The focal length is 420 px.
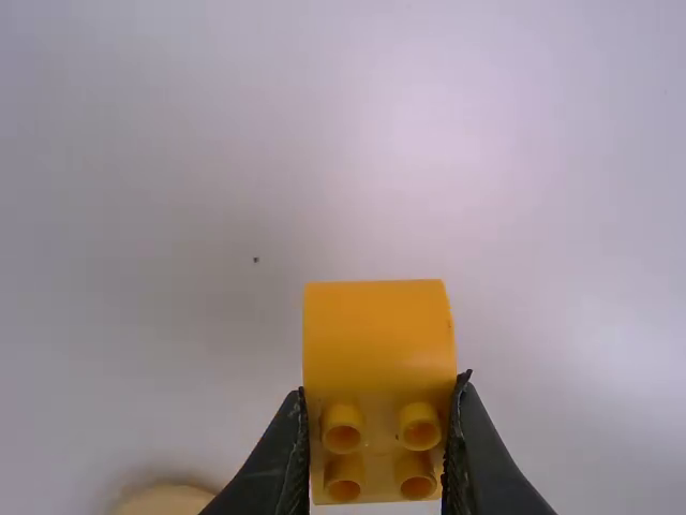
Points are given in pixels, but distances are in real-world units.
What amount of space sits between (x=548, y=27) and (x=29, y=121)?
0.213 metres

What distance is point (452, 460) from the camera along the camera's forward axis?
0.073m

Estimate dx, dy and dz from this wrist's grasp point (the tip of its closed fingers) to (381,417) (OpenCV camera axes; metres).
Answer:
(0.005, -0.006, -0.018)

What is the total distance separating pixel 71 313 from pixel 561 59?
0.241 m

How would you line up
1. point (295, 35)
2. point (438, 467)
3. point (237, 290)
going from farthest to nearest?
point (237, 290) > point (295, 35) > point (438, 467)

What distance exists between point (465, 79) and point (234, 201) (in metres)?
0.110

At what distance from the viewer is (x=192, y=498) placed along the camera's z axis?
0.213 m

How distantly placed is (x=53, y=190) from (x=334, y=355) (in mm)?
159

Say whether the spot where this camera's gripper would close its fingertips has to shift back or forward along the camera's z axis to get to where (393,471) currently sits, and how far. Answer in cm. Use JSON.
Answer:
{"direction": "back", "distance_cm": 3.5}

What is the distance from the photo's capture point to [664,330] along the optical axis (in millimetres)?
218

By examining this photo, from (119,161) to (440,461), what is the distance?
165 mm

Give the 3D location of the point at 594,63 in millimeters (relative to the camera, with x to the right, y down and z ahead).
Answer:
(103, -85, 177)

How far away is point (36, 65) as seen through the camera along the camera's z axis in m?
0.160

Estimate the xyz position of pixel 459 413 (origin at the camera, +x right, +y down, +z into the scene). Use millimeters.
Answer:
(19, 27, 74)

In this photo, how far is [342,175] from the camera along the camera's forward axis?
181mm

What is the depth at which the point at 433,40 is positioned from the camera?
0.555ft

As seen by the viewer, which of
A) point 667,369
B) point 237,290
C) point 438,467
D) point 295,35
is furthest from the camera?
point 667,369

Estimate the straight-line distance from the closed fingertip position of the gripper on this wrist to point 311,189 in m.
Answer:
0.110

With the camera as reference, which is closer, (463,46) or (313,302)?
(313,302)

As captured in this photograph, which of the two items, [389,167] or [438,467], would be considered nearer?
[438,467]

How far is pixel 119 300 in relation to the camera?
187 millimetres

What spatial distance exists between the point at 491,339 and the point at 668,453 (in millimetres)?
139

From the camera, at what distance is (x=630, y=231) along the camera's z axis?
7.88 inches

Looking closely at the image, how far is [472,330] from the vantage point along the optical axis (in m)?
0.207

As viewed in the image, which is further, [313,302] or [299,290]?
[299,290]

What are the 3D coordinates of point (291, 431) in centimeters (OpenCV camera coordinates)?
(-1.0, 2.9, 7.1)

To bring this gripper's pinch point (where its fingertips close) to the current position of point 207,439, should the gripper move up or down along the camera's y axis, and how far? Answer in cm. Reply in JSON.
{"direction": "down", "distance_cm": 5.5}
